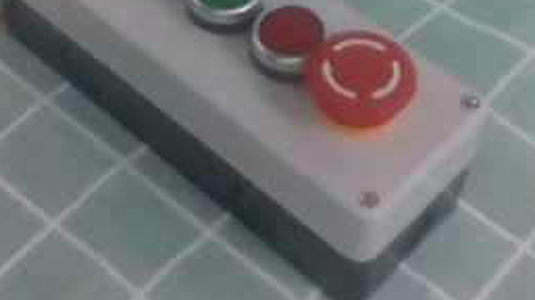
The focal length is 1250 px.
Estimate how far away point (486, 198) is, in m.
0.522
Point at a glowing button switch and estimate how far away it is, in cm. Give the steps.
Position in the image: (359, 71)
Edge pixels: (323, 42), (397, 116)
Span in pixels = sqrt((397 - 323)^2 + (116 - 42)^2) = 105 px
Physical span: about 3.7 cm
Depth = focal length * physical span / span in pixels = 1250 * 3.7 / 105 = 44.0 cm
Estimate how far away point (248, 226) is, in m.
0.497
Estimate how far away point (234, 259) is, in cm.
49.4
